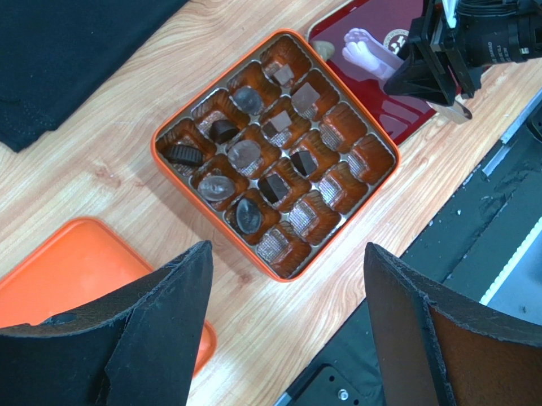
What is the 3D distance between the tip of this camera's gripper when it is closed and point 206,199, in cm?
22.0

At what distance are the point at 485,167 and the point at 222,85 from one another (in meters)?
0.350

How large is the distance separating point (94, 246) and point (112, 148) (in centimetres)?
9.5

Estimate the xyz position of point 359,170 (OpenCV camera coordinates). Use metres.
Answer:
(0.093, -0.035, 0.382)

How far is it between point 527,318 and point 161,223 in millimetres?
469

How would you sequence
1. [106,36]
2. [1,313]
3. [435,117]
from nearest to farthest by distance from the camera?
[1,313], [106,36], [435,117]

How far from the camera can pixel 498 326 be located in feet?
0.218

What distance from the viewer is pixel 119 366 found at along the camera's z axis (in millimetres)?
69

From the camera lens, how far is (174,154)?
35.0cm

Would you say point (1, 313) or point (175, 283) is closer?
point (175, 283)

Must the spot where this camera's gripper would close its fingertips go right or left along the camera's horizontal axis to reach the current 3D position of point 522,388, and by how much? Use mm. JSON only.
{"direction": "right", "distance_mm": 29}

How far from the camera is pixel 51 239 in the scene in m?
0.343

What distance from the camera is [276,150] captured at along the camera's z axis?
0.357 m

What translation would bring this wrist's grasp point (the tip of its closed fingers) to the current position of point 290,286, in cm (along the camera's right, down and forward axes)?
(1.4, 6.9, 24.5)

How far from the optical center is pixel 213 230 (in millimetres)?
379

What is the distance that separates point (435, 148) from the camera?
447 millimetres

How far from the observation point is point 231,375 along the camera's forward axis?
1.223 feet

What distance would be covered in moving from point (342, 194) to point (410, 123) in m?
0.138

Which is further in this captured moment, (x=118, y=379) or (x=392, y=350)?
(x=392, y=350)

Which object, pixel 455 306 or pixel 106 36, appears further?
pixel 106 36

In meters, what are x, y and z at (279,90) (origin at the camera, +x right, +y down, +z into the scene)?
(0.008, -0.110, 0.358)

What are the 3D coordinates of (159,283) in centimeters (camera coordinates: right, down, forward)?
(-2.9, 2.1, 9.7)

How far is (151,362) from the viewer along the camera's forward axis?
8.4cm

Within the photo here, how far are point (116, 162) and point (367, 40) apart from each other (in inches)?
12.28

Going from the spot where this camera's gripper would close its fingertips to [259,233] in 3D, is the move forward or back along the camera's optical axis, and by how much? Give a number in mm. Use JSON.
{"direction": "forward", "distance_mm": 215}

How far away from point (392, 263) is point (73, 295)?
1.074 feet

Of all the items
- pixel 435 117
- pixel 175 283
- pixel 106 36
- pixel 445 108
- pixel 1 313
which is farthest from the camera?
pixel 435 117
